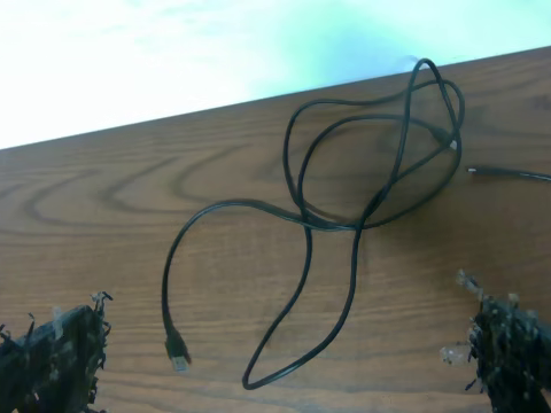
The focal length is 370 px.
Question: how far the spot at pixel <437, 363> from the spot at pixel <302, 254>
(Unit: cm)
Answer: 15.2 cm

Question: What's the depth to the spot at pixel <239, 349> in cm?
Answer: 35.1 cm

Question: distance from camera to the spot at pixel <437, 363> in cm?
Answer: 31.2 cm

Question: Range to the spot at pixel <92, 320> in cm?
Answer: 9.0 cm

Question: Distance from camera to the spot at pixel <46, 116> minus distance to the spot at pixel <302, 254>: what is it in cm?
Answer: 9.9 cm

Question: The spot at pixel <424, 216> is how far from the camera in cm?
Answer: 36.4 cm

